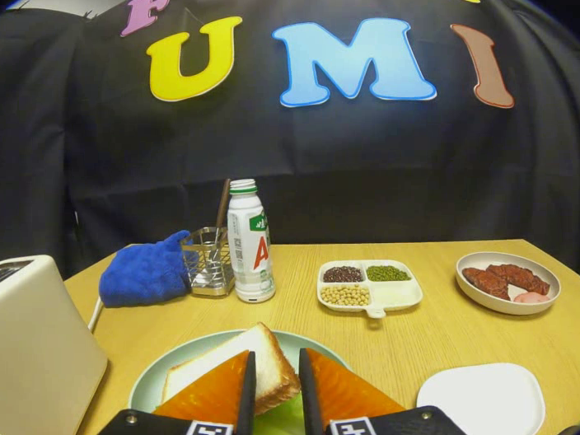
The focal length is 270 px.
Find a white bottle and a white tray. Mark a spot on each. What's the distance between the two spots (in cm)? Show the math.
White bottle: at (249, 226), depth ≈ 37.5 cm
White tray: at (391, 294), depth ≈ 38.1 cm
Gap in the image plane ≈ 24.4 cm
Depth gap = 38.1 - 37.5 = 0.6 cm
Distance = √(gap in the image plane² + depth gap²) = √(24.4² + 0.6²) = 24.4 cm
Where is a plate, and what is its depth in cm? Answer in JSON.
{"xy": [147, 390], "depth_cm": 19.9}
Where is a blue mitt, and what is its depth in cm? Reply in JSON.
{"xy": [142, 279], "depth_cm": 40.6}
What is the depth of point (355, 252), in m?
0.582
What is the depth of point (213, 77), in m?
0.551
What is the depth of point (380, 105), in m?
0.487
